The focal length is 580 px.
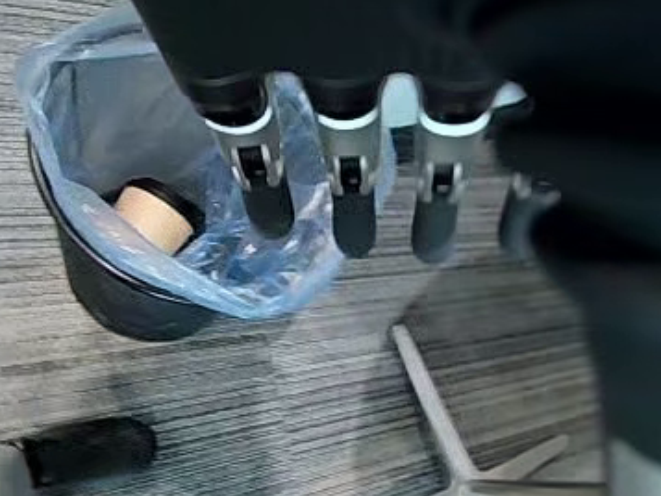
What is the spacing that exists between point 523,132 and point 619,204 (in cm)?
1.5

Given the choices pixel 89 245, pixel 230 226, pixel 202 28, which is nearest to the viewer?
pixel 202 28

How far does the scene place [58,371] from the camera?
1.946 feet

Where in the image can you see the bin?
(139, 278)

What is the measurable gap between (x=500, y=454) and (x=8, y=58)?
2.257 feet

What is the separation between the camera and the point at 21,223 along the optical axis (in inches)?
24.60

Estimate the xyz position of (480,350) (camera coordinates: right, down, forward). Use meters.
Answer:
(0.198, 0.136, 0.746)

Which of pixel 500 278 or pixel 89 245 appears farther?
pixel 500 278

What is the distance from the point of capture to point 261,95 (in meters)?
0.141

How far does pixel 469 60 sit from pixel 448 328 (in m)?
0.686

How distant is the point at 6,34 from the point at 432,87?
663mm

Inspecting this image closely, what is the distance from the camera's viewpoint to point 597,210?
6.0cm

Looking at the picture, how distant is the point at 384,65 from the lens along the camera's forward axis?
0.285ft

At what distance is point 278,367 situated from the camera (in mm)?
653

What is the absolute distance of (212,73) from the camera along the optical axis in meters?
0.097

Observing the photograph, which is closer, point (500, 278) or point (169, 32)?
point (169, 32)

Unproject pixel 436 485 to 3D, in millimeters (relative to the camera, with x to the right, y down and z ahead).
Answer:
(125, 289, 665)

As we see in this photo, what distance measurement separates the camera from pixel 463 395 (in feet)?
2.347
